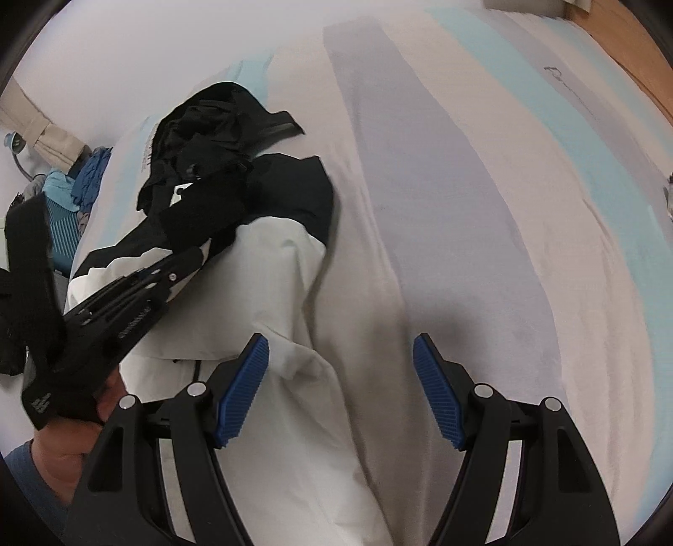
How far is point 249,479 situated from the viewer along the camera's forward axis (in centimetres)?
18.6

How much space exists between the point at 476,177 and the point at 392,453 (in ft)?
0.987

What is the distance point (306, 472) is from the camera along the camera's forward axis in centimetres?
18.1

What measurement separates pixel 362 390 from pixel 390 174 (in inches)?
9.32

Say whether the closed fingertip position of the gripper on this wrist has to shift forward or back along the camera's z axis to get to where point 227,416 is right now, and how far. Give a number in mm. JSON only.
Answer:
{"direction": "back", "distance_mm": 61}

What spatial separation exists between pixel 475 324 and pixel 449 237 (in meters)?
0.088

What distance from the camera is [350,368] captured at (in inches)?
8.52

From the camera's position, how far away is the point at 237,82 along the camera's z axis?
0.517 metres

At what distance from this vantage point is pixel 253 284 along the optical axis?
20.7cm

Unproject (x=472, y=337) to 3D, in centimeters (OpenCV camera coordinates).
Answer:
(11.6, 5.6, 20.6)

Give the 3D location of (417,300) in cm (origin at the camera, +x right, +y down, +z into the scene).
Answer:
(6.8, 2.3, 22.8)

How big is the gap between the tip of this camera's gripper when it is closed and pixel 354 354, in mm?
97

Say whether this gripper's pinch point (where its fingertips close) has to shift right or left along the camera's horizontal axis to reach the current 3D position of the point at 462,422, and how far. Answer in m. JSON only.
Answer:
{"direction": "right", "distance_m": 0.036}

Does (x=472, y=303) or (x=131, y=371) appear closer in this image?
(x=472, y=303)

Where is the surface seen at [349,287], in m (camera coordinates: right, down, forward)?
(0.007, 0.011, 0.246)

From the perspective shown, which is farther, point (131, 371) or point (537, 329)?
point (131, 371)

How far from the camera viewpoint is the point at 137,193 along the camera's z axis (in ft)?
1.583

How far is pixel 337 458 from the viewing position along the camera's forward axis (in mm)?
182

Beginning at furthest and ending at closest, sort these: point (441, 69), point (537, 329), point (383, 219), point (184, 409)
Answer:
point (441, 69)
point (383, 219)
point (537, 329)
point (184, 409)

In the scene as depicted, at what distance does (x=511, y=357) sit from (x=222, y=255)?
0.278 meters

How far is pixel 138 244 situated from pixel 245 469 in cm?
41.1

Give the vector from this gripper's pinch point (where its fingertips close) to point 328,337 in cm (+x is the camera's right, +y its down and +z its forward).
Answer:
(-1.3, 2.0, 10.3)

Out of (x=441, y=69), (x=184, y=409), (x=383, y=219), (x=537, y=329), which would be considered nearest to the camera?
(x=184, y=409)

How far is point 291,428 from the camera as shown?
20.1cm

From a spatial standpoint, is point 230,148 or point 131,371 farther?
point 230,148

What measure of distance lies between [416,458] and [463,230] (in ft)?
0.721

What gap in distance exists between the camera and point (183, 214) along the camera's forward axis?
181 mm
